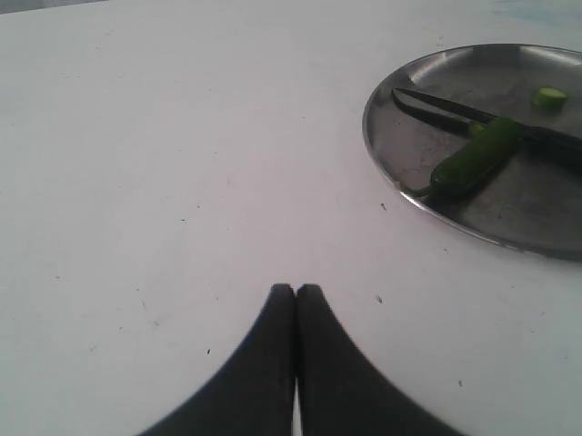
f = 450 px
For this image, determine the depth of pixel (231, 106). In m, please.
around 0.422 meters
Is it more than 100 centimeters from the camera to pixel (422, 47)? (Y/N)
N
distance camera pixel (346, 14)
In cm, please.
around 55.7 centimeters
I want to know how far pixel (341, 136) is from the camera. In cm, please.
around 37.1 centimeters
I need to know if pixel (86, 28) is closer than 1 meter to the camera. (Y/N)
Y
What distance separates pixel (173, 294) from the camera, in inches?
around 10.5 inches
